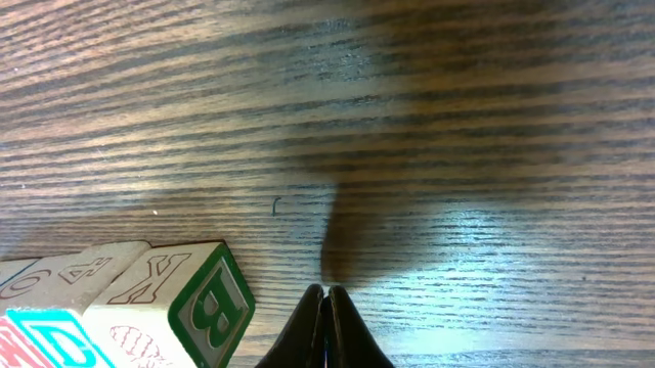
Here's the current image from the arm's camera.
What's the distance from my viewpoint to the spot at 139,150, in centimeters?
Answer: 9.5cm
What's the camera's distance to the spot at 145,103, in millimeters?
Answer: 87mm
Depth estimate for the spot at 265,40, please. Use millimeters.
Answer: 72mm
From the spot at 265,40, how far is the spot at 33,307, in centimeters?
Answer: 10.1cm
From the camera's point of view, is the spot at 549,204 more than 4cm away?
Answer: yes
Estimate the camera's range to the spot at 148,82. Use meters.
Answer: 0.083m
